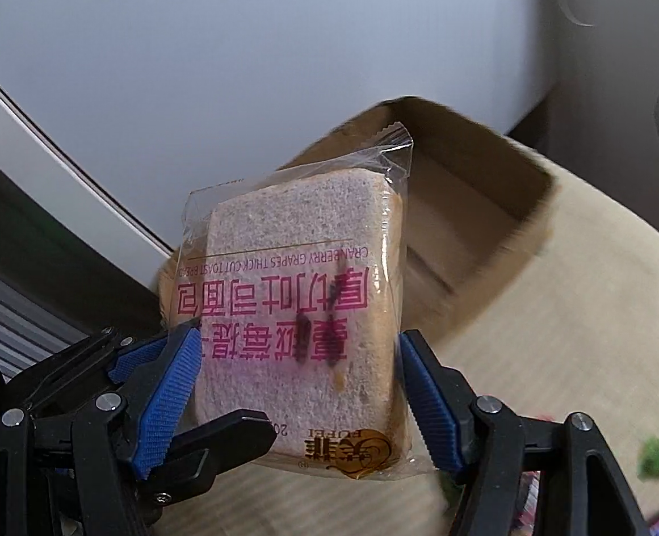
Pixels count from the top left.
larger camera distance the spot at pixel <438, 323> or the spot at pixel <284, 185>: the spot at pixel <438, 323>
depth reading for the spot at pixel <261, 95>: 252 mm
the spot at pixel <68, 204> camera depth: 206 mm
nearer to lens (the spot at pixel <74, 267> / the spot at pixel <426, 369>): the spot at pixel <426, 369>
lens-to-spot at pixel <444, 163> distance: 291 mm
3D distance between the spot at pixel <284, 185> and the spot at pixel <444, 163>: 211 mm
straight-line distance the spot at pixel <68, 204> to the spot at pixel <438, 323>: 266 mm
distance between the spot at pixel <426, 369> and the spot at pixel <261, 95>: 243 mm
